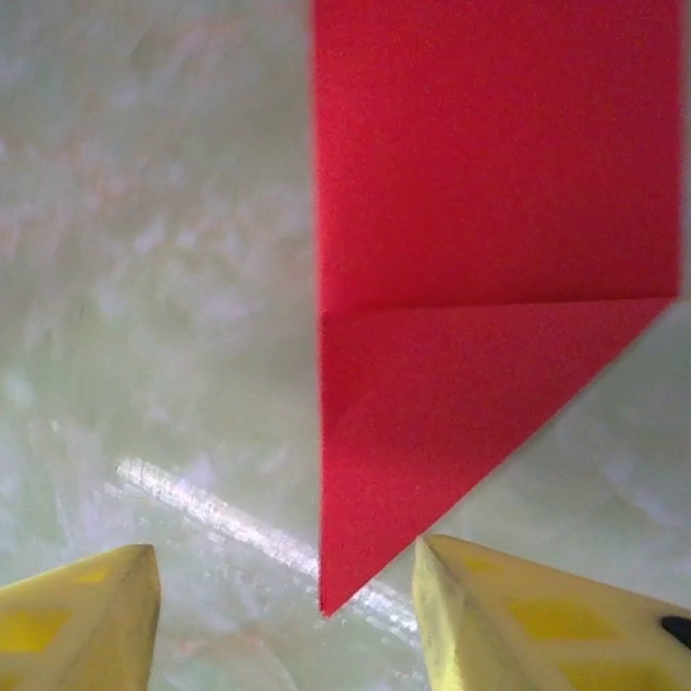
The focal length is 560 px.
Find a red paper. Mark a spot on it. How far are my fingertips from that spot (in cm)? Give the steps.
Where the fingertips would meet: pixel (285, 565), depth ≈ 9.3 cm
Red paper: pixel (487, 287), depth ≈ 16.2 cm
Ahead = object depth - fingertip depth = 16.2 - 9.3 = 6.9 cm
Right of the fingertips ≈ 6.0 cm
Down from the fingertips ≈ -5.4 cm
Straight-line distance = sqrt(ahead^2 + right^2 + down^2) = sqrt(6.9^2 + 6.0^2 + (-5.4)^2) = 10.6 cm
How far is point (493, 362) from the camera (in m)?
0.16
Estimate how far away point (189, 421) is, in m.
0.19
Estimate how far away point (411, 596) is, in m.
0.17
